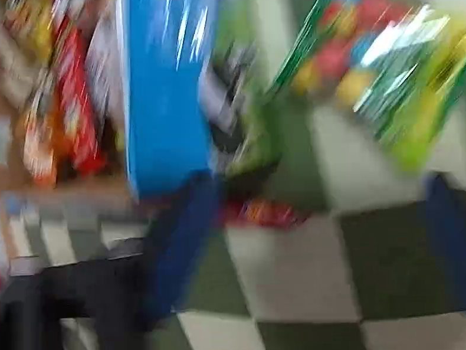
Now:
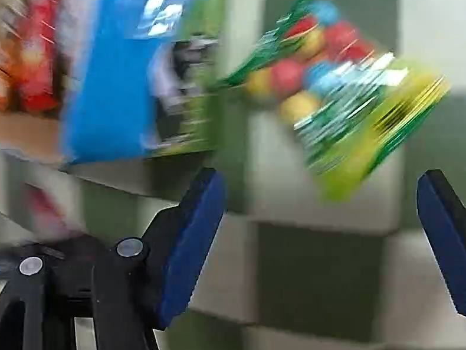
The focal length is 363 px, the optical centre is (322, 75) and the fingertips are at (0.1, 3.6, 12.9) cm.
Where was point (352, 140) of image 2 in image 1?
[413, 103]
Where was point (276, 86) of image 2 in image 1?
[326, 73]
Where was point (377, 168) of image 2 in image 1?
[445, 123]
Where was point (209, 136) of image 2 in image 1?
[271, 144]
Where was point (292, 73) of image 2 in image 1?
[337, 56]
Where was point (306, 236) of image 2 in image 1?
[389, 216]
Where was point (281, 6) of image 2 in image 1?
[304, 4]
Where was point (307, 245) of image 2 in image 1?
[389, 227]
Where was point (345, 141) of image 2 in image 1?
[407, 105]
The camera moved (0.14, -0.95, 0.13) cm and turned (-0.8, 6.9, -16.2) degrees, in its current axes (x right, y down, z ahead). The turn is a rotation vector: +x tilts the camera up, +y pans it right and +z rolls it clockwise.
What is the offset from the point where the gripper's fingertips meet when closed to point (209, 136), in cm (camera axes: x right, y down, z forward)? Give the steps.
Same point in image 1: (271, 144)
Lens distortion: too large to triangulate
Estimated depth ≈ 16.8 cm
Right of the camera ≈ -5.5 cm
Down from the camera ≈ 2.9 cm
Offset = (right, down, depth) − fingertips = (-5.5, 2.9, 16.8) − (0.1, 3.6, 12.9) = (-5.6, -0.7, 3.9) cm
Between the fingers? no
